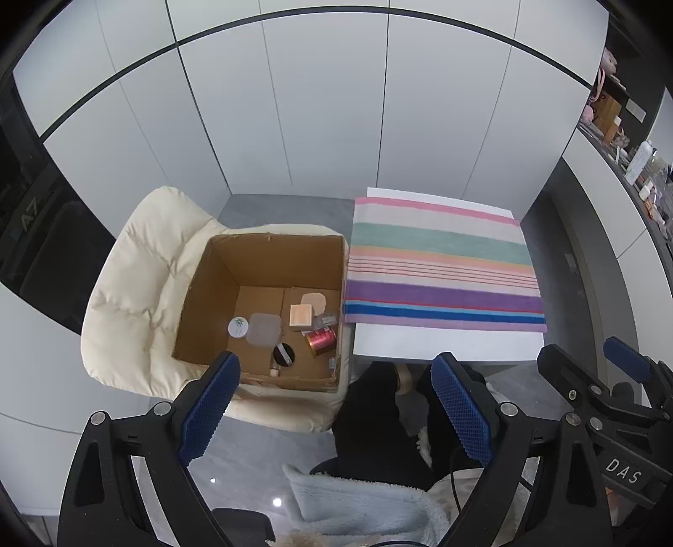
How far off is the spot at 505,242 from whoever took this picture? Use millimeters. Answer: about 691 millimeters
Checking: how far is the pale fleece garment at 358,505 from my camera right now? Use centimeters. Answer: about 31.5 centimeters
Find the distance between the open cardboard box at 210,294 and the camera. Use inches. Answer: about 21.0 inches
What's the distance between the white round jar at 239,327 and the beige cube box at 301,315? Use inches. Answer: about 6.7 inches
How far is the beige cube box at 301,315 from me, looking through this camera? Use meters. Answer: about 0.573 meters
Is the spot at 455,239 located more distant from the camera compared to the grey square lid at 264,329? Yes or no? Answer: yes
